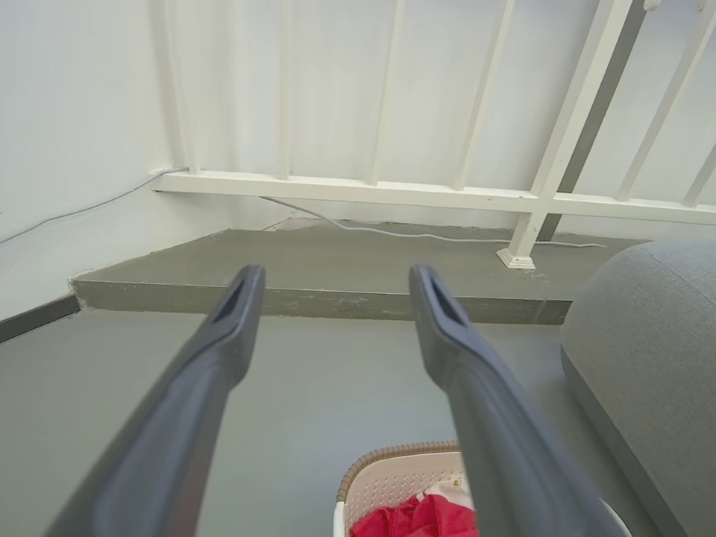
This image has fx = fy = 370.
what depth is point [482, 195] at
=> Roughly 32.5 in.
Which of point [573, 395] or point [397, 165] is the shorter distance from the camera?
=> Point [573, 395].
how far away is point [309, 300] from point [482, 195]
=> Roughly 17.5 in.
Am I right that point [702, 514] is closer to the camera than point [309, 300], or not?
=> Yes.
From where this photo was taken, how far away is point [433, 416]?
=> Roughly 25.1 in.
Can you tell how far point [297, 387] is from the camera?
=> Roughly 25.3 in.
